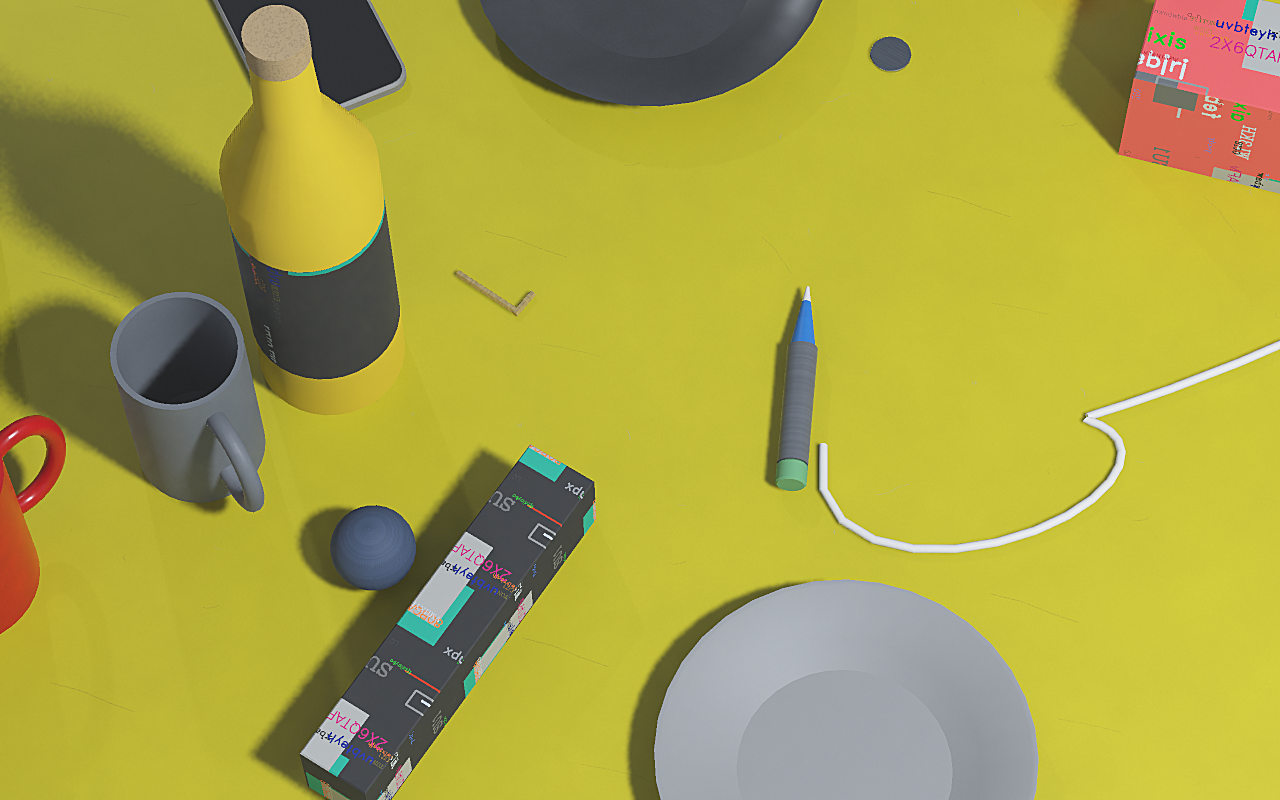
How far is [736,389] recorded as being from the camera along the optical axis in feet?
6.227

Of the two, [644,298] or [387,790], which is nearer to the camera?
[387,790]

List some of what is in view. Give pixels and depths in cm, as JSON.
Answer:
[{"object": "box", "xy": [451, 631], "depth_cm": 178.9}]

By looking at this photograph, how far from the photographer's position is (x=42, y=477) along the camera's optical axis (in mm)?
1839

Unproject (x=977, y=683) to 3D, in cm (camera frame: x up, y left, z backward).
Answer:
(-13.9, -16.6, -180.3)

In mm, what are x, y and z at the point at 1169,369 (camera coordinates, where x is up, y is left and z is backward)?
(16, -274, -1901)

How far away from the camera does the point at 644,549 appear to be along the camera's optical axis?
185.7 centimetres

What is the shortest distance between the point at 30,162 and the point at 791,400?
43.3 cm

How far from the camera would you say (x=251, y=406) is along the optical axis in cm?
183.2

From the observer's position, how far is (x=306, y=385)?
1.867 meters

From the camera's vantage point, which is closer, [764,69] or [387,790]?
[387,790]

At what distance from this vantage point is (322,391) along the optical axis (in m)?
1.870

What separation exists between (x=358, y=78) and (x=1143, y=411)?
1.499ft

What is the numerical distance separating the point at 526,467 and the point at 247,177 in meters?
0.218

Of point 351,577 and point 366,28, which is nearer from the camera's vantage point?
point 351,577

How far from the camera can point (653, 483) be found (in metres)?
1.874

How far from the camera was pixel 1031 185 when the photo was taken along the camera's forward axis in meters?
1.953

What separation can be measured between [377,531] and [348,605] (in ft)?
0.165
